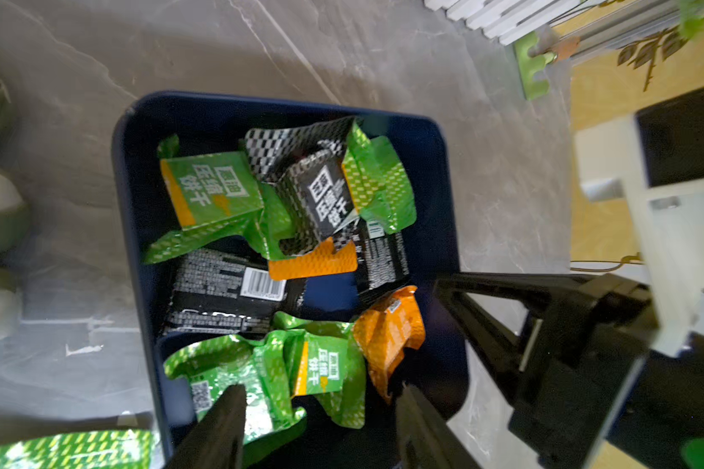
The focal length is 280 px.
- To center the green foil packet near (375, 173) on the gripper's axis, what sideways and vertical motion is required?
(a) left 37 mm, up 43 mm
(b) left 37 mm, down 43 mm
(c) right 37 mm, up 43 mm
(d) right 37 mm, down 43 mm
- c
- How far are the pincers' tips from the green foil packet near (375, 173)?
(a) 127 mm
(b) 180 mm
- a
